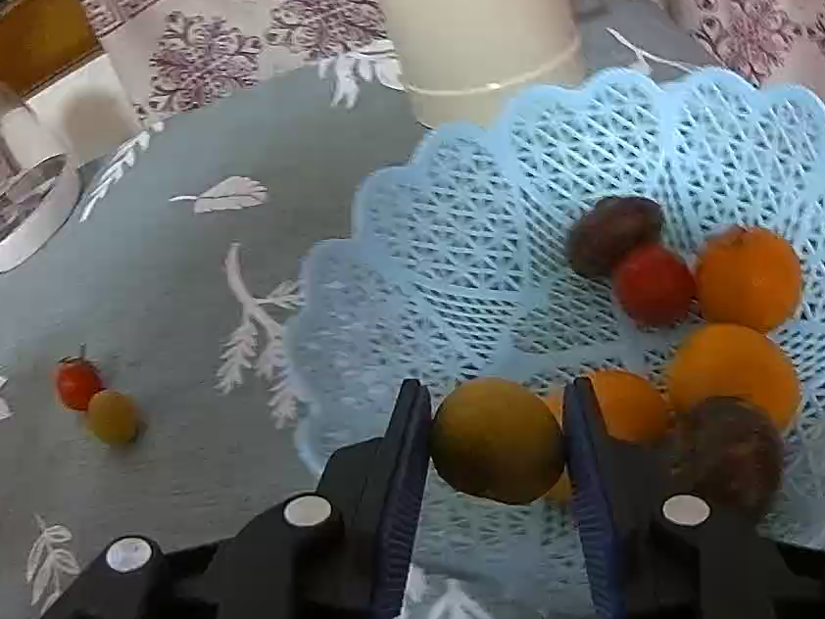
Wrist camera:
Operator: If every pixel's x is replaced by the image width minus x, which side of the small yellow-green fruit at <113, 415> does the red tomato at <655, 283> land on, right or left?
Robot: left
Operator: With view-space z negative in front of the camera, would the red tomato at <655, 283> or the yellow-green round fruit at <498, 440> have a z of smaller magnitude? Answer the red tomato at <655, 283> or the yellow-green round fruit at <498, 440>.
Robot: the yellow-green round fruit
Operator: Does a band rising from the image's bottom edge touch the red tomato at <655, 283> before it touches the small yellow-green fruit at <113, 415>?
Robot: no
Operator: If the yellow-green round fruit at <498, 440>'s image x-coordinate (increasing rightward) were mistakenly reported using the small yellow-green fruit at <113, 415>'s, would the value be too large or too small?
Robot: too small
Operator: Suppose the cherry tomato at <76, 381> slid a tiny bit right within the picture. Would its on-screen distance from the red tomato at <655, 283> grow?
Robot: no
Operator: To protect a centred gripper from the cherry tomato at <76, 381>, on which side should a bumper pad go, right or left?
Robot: left
